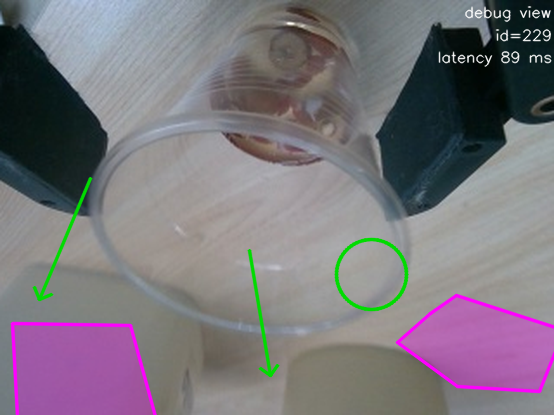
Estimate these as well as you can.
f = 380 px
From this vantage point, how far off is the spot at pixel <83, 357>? Around 23.2 cm
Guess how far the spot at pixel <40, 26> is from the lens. Around 15.1 cm
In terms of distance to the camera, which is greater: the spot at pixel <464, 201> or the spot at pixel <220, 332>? The spot at pixel <220, 332>
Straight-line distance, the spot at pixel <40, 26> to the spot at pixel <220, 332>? Around 24.9 cm
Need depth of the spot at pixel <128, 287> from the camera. Around 27.2 cm
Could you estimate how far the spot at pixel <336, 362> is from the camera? Around 29.3 cm
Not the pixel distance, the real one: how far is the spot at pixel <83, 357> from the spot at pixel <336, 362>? Around 18.0 cm
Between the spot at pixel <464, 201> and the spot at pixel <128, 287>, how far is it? Around 22.7 cm
